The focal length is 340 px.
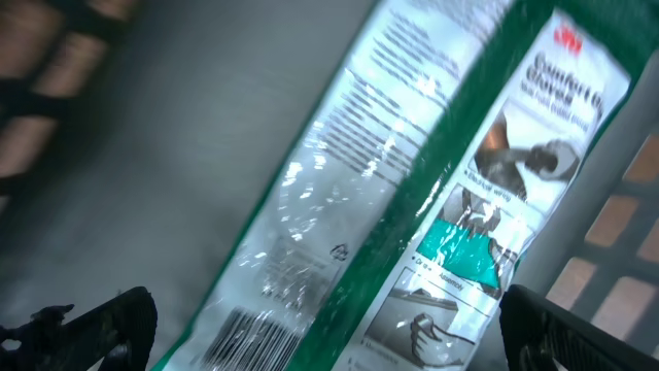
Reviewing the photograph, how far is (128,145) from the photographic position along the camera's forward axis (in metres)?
0.149

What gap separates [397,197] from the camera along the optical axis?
15.8 cm

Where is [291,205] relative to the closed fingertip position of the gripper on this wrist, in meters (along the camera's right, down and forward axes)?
(-0.017, -0.025, 0.057)

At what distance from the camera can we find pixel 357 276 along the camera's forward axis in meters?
0.159

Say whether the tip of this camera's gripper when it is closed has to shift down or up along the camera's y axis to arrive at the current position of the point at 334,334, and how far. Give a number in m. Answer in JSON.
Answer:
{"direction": "down", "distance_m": 0.037}

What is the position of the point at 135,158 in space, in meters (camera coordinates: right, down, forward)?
(-0.089, -0.013, 0.151)

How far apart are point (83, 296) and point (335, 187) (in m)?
0.122

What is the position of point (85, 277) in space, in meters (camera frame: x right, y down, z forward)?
(-0.109, 0.041, 0.147)

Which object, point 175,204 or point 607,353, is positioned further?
point 175,204

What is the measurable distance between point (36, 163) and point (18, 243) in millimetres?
35

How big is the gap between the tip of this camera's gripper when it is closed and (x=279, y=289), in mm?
64

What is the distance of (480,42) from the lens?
0.157 metres

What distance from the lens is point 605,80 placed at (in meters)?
0.168

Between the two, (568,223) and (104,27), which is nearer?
(104,27)

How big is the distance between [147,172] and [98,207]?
0.026 metres

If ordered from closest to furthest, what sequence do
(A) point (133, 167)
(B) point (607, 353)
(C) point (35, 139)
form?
1. (B) point (607, 353)
2. (C) point (35, 139)
3. (A) point (133, 167)

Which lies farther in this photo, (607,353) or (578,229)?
(578,229)

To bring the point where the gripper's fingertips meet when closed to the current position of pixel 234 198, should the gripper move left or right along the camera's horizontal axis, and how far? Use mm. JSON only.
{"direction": "left", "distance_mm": 44}

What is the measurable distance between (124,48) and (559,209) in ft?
0.718

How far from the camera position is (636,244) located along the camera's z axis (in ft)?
0.479

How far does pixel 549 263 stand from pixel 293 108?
151 millimetres

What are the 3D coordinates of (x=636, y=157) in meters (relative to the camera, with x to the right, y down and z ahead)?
(0.151, -0.014, 0.163)

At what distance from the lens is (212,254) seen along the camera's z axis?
158mm

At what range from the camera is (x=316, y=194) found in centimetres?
15.3

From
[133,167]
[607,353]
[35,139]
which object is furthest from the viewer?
[133,167]

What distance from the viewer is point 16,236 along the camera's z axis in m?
0.136

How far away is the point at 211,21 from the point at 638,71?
0.699 ft
